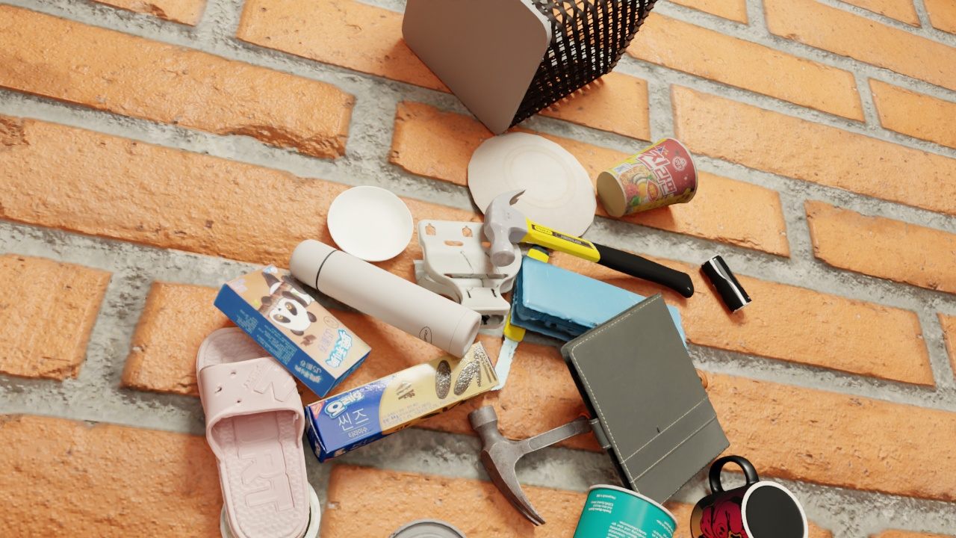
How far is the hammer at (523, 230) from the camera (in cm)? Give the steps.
Opposite edges: (489, 247), (692, 281)
Real size parallel to the image plane ≈ 26.4 cm
Size in the image = √((692 - 489)² + (281 - 247)²) = 206 px
Focal length ≈ 690 px
Distance = focal length × real size / size in the image = 690 × 26.4 / 206 = 88.4 cm
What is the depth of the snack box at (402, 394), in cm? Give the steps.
Opposite edges: (307, 436), (492, 362)
Real size parallel to the image plane ≈ 21.4 cm
Size in the image = √((492 - 307)² + (436 - 362)²) = 199 px
Distance = focal length × real size / size in the image = 690 × 21.4 / 199 = 74.2 cm
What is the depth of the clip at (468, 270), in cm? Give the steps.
Opposite edges: (481, 222), (481, 333)
Real size parallel to the image plane ≈ 13.5 cm
Size in the image = 333 - 222 = 111 px
Distance = focal length × real size / size in the image = 690 × 13.5 / 111 = 83.9 cm
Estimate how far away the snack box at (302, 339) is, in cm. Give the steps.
Opposite edges: (238, 277), (349, 375)
Real size parallel to the image plane ≈ 15.7 cm
Size in the image = √((349 - 238)² + (375 - 277)²) = 148 px
Distance = focal length × real size / size in the image = 690 × 15.7 / 148 = 73.2 cm
